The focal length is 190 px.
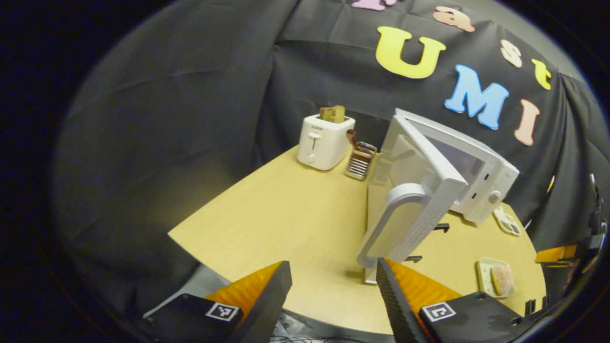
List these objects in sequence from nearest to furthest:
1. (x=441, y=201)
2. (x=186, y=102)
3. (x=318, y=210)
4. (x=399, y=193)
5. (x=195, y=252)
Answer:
(x=441, y=201) < (x=399, y=193) < (x=195, y=252) < (x=318, y=210) < (x=186, y=102)

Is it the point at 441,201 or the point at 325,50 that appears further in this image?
the point at 325,50

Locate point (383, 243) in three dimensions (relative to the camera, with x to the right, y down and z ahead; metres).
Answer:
(0.107, 0.114, 0.228)

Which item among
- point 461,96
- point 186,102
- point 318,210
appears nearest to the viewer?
point 318,210

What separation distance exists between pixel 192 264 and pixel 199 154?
65.5cm

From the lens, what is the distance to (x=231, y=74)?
679mm

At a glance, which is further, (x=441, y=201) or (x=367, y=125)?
(x=367, y=125)

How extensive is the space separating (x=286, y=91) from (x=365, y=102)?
417 mm

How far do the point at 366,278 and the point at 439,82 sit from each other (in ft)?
3.315

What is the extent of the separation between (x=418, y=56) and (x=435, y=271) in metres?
1.020

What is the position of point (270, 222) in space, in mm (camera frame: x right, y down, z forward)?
(-76, 121, 380)

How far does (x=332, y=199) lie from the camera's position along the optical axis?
490 mm

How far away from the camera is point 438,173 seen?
149 mm

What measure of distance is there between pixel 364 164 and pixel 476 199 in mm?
395

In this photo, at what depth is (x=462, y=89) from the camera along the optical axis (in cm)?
62.7

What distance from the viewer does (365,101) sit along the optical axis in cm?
84.7

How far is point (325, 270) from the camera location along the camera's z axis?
0.955 feet

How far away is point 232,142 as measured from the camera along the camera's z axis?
86.4 centimetres

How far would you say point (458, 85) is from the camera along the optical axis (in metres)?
0.625

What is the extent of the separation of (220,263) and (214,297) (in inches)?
9.15

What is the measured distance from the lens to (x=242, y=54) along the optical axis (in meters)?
0.662

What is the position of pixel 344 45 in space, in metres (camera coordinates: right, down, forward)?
(0.159, -0.719, 0.726)

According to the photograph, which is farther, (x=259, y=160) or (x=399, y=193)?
(x=259, y=160)
